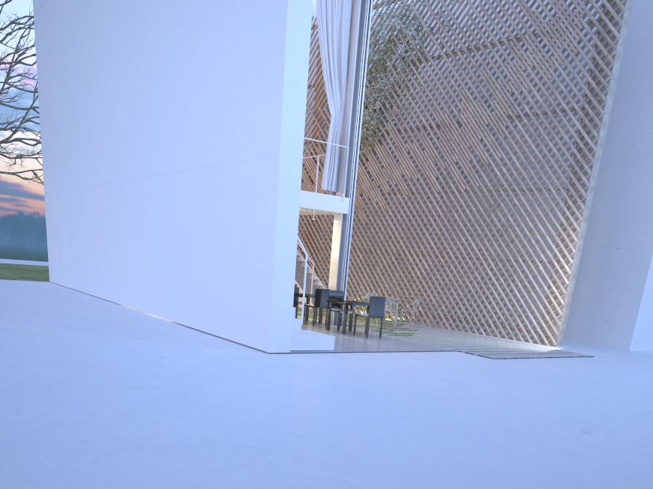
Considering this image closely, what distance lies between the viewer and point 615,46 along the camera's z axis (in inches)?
287

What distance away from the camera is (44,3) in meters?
10.5

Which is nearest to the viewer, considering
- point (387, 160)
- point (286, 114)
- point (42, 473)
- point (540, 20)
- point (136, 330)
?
point (42, 473)

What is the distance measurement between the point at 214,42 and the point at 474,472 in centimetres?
450

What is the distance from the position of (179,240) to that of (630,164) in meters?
5.28

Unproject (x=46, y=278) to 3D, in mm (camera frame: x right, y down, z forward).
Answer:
(-5225, 607, 12025)

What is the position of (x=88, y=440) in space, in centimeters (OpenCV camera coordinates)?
(-89, 69, 220)

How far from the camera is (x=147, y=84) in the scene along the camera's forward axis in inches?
277

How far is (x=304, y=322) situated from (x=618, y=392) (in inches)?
155

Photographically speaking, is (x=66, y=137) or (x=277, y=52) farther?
(x=66, y=137)

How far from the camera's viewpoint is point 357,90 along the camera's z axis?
24.8 feet

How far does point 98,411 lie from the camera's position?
2.64 meters

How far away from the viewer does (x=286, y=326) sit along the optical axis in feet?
16.0

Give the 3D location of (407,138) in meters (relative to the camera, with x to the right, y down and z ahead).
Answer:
(1.08, -1.30, 9.29)

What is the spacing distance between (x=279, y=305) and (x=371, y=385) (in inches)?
49.6

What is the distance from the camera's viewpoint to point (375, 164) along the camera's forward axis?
9.70 meters

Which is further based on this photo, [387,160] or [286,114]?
[387,160]

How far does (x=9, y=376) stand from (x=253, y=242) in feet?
7.44

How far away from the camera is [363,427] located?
2729 millimetres

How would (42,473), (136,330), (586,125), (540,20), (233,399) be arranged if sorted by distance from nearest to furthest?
1. (42,473)
2. (233,399)
3. (136,330)
4. (586,125)
5. (540,20)

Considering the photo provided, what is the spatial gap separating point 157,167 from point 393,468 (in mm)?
5249

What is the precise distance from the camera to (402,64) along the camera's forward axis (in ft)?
31.1

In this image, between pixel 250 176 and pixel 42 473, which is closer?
pixel 42 473
